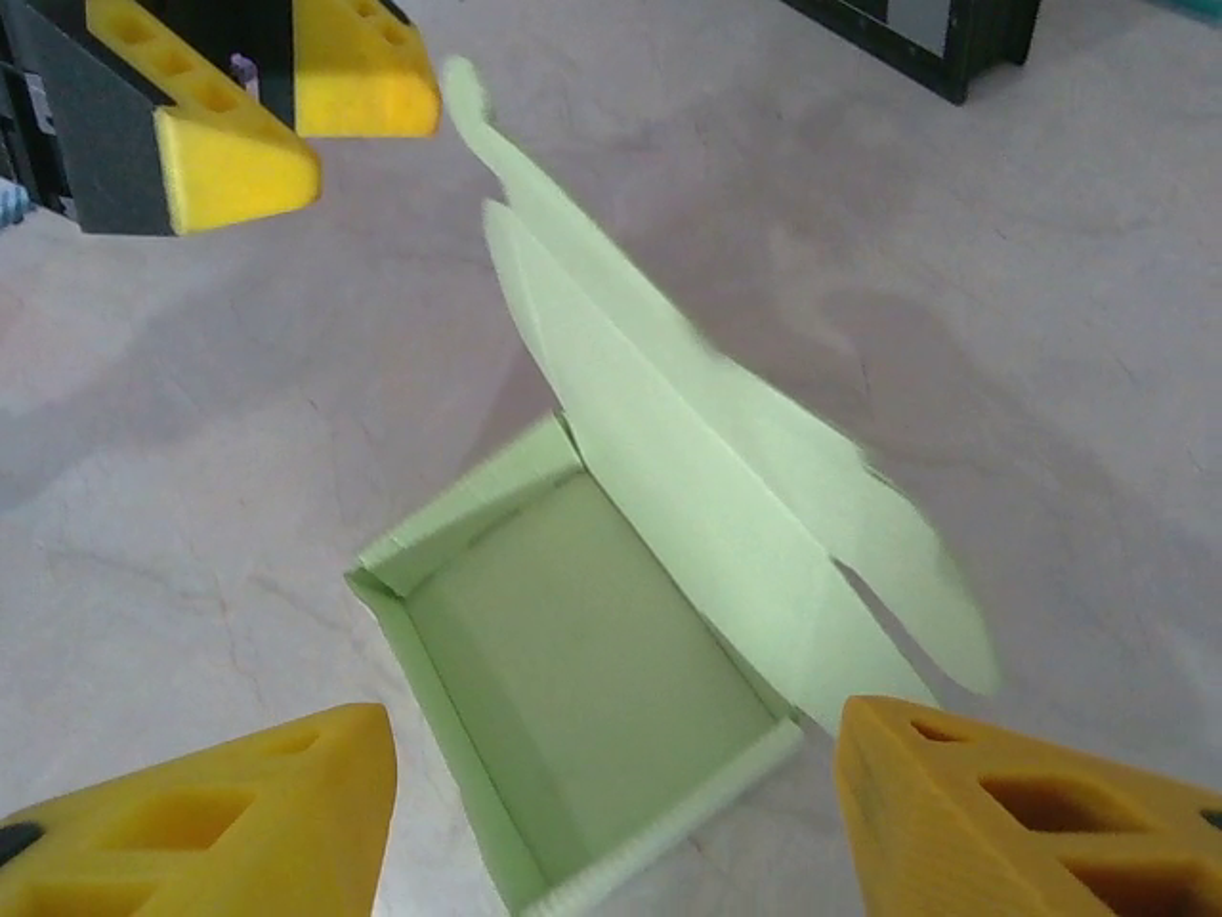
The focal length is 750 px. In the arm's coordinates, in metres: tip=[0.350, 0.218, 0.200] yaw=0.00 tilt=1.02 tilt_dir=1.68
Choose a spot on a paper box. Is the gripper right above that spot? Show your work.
Paper box: at (617, 616)
Going straight down, the gripper lands at: (711, 853)
Error right in the image ~ -0.030 m
Error up in the image ~ 0.084 m
Image right, in the arm's axes = (cos(yaw), sin(yaw)) = (cos(0.00), sin(0.00)) = (1.000, 0.000)
Image up, in the arm's axes = (-sin(yaw), cos(yaw)) = (0.000, 1.000)
Move = error right * image right + error up * image up = -0.030 * (1.000, 0.000) + 0.084 * (0.000, 1.000) = (-0.030, 0.084) m
Goal = tip + move = (0.350, 0.218) + (-0.030, 0.084) = (0.320, 0.302) m
Length of the move = sqrt((-0.030)**2 + 0.084**2) = 0.089 m
Lined up (within 0.02 m)? 0.089 >= 0.02, so no
